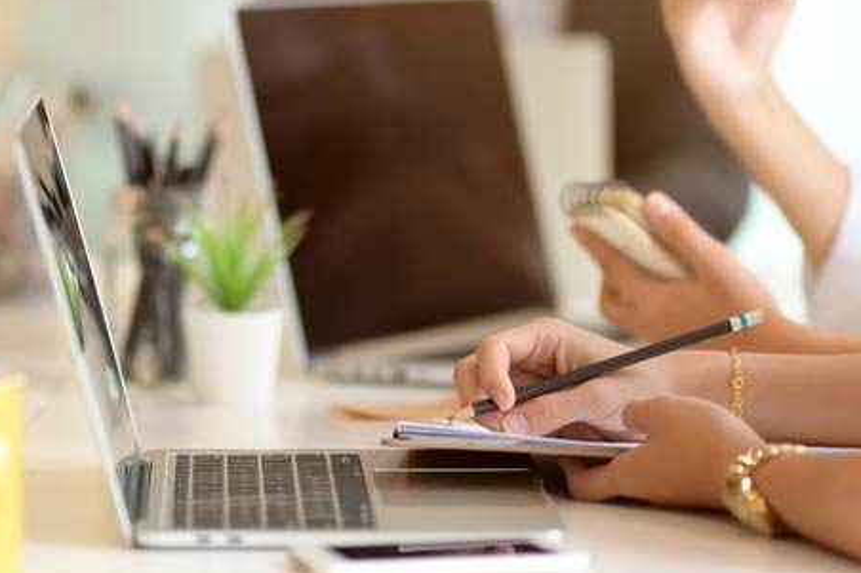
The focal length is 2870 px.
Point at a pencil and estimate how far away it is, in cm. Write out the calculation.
Position in the image: (623, 360)
Endpoints: (460, 414), (760, 315)
Size in the image = √((760 − 460)² + (414 − 315)²) = 316 px
Physical size ≈ 16.0 cm
Depth = focal length × physical size ÷ size in the image = 2870 × 16.0 ÷ 316 = 145.3 cm
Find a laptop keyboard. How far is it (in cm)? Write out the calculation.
Position in the image: (271, 492)
Endpoints: (174, 490), (368, 492)
Size in the image = √((368 − 174)² + (492 − 490)²) = 194 px
Physical size ≈ 9.4 cm
Depth = focal length × physical size ÷ size in the image = 2870 × 9.4 ÷ 194 = 139.1 cm
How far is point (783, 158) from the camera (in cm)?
179.0
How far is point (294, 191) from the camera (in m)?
1.91
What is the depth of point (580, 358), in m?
1.48
